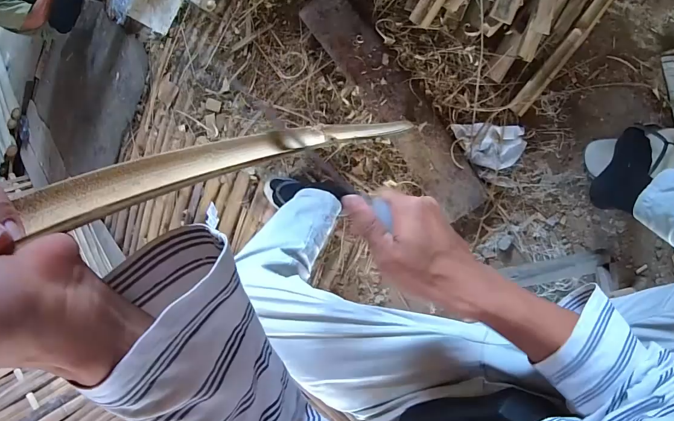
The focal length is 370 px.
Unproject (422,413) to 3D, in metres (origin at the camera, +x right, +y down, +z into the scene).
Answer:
(0.095, 0.230, 0.372)

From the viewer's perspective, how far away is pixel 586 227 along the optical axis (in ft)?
2.198

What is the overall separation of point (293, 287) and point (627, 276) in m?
0.701

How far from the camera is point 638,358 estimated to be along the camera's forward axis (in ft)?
0.729

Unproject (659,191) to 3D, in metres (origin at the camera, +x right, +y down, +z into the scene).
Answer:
(0.470, -0.039, 0.396)

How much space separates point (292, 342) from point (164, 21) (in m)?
1.240

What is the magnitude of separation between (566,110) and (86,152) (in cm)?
178.7

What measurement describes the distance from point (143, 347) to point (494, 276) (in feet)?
0.856

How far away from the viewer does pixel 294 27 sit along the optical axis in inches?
37.79

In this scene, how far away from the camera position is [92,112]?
54.80 inches

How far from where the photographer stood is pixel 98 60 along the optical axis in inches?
53.01

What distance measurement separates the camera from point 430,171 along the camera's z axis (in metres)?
0.796

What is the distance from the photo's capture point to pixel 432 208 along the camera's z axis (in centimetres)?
30.6

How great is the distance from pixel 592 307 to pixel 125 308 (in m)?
0.348

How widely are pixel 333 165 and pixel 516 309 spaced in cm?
72.0

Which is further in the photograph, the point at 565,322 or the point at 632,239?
the point at 632,239

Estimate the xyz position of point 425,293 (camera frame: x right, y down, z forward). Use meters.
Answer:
(0.071, 0.067, 0.290)

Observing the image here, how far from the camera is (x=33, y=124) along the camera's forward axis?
1.687 meters

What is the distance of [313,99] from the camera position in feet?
3.062
